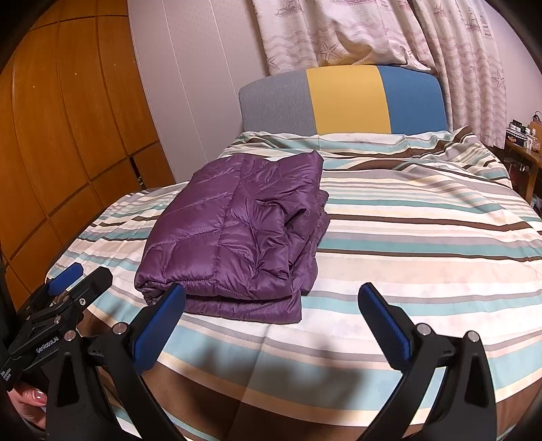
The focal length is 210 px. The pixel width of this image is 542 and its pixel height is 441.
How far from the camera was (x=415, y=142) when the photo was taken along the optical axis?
2.492 ft

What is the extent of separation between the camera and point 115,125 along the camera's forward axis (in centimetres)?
107.5

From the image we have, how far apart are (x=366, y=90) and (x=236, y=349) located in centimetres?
111.6

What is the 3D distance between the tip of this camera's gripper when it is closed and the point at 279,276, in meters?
0.069

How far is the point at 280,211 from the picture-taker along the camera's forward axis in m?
0.228

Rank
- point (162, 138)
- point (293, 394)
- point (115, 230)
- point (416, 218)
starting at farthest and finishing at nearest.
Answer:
1. point (162, 138)
2. point (115, 230)
3. point (416, 218)
4. point (293, 394)

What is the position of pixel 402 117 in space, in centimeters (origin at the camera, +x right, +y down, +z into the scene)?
(65.7, -54.8, 78.8)

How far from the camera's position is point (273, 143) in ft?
3.093

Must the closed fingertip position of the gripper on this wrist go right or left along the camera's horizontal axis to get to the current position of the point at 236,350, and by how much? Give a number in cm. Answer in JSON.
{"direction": "left", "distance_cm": 3.7}

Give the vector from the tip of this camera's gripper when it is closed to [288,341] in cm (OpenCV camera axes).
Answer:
(1.6, 7.8, 5.9)

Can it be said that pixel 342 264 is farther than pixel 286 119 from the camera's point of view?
No

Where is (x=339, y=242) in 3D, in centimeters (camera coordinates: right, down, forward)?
(10.1, 2.2, 30.1)

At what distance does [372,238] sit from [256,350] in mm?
224

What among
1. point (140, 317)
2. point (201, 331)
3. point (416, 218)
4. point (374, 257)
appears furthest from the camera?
point (416, 218)

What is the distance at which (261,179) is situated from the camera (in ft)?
0.973

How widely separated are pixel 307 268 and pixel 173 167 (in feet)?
6.102

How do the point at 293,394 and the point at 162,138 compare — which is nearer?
the point at 293,394

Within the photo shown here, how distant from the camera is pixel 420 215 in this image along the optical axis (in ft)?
1.000

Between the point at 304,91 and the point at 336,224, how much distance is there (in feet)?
2.820

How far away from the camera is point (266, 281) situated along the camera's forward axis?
19.7 cm

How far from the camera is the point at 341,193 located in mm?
413

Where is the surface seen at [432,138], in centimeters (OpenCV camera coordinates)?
(79.3, -43.5, 72.9)

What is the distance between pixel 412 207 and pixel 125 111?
1.832 m

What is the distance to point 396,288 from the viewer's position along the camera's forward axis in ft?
0.691

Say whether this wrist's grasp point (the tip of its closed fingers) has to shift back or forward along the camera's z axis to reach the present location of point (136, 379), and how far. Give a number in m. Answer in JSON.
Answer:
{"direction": "back", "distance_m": 0.090}

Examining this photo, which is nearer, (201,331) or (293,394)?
(293,394)

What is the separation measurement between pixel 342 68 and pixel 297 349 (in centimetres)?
118.5
